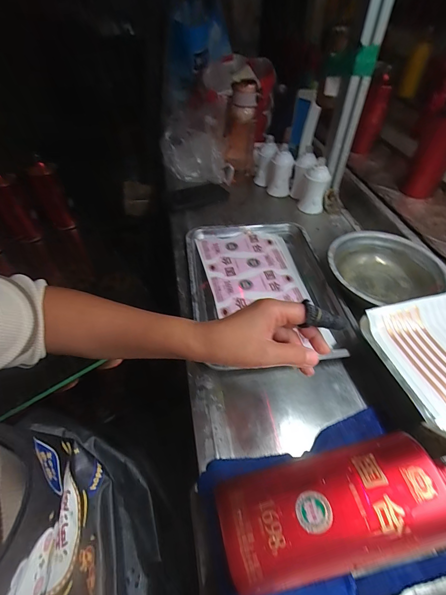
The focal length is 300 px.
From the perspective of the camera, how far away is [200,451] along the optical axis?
370mm

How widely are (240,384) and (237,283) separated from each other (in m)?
0.197

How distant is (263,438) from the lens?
38.0cm

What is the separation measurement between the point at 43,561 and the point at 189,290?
1.281ft

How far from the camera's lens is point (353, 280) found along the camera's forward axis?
0.556 metres

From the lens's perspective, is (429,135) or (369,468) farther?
(429,135)

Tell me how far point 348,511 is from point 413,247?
49.6 centimetres

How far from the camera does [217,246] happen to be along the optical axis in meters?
0.632

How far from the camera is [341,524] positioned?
22.2 centimetres

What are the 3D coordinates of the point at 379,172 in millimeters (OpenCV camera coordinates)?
(437, -351, 841)

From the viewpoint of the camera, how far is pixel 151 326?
318mm

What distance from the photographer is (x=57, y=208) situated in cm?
88.0

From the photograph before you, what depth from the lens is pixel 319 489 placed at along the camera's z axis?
23.7 centimetres

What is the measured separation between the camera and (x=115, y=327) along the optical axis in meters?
0.331

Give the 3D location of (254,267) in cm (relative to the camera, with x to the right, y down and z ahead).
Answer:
(6.2, -5.8, 58.8)

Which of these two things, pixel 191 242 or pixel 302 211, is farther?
pixel 302 211

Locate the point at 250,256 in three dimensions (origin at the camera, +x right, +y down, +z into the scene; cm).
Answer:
(5.5, -8.3, 60.8)

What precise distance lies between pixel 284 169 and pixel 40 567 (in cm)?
78.7

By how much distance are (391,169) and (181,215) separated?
591 mm

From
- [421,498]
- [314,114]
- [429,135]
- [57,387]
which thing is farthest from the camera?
[314,114]

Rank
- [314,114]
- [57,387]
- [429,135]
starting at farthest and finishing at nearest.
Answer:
[314,114] > [429,135] > [57,387]

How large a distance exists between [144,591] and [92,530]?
0.080 m

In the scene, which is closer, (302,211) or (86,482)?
(86,482)
